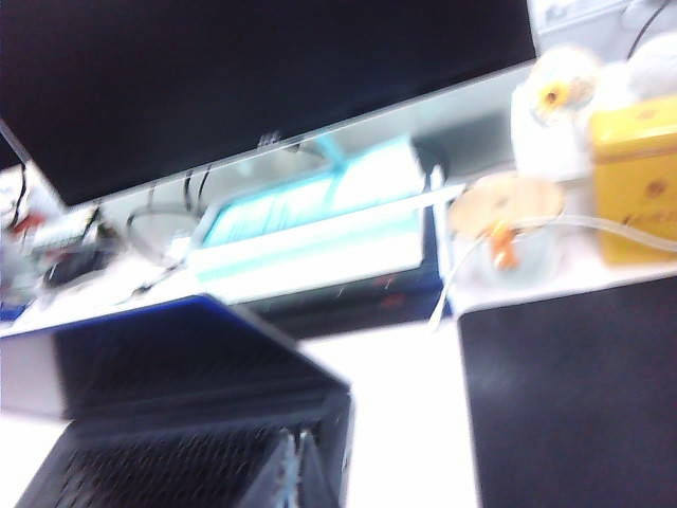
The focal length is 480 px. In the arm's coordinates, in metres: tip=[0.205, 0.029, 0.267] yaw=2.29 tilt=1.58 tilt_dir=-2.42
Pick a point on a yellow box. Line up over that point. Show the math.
Yellow box: at (634, 180)
Where the gripper would land: below the picture
Error right in the picture ≈ 0.198 m
Error up in the picture ≈ 0.310 m
Picture right, in the arm's axes = (cos(yaw), sin(yaw)) = (cos(2.29), sin(2.29)) = (-0.659, 0.752)
Picture up, in the arm's axes = (-sin(yaw), cos(yaw)) = (-0.752, -0.659)
Move = error right * picture right + error up * picture up = 0.198 * (-0.659, 0.752) + 0.310 * (-0.752, -0.659) = (-0.364, -0.055) m
New position = tip + move = (0.205, 0.029) + (-0.364, -0.055) = (-0.159, -0.026) m
Distance to move = sqrt((-0.364)^2 + (-0.055)^2) = 0.368 m
Lined up already (within 0.02 m)? 0.368 >= 0.02, so no
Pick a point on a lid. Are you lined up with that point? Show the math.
Lid: at (180, 360)
Where the gripper would land: below the picture
Error right in the picture ≈ -0.152 m
Error up in the picture ≈ 0.178 m
Picture right, in the arm's axes = (cos(yaw), sin(yaw)) = (cos(2.29), sin(2.29)) = (-0.659, 0.752)
Picture up, in the arm's axes = (-sin(yaw), cos(yaw)) = (-0.752, -0.659)
Move = error right * picture right + error up * picture up = -0.152 * (-0.659, 0.752) + 0.178 * (-0.752, -0.659) = (-0.034, -0.232) m
New position = tip + move = (0.205, 0.029) + (-0.034, -0.232) = (0.171, -0.203) m
Distance to move = sqrt((-0.034)^2 + (-0.232)^2) = 0.234 m
Lined up (within 0.02 m)? 0.234 >= 0.02, so no
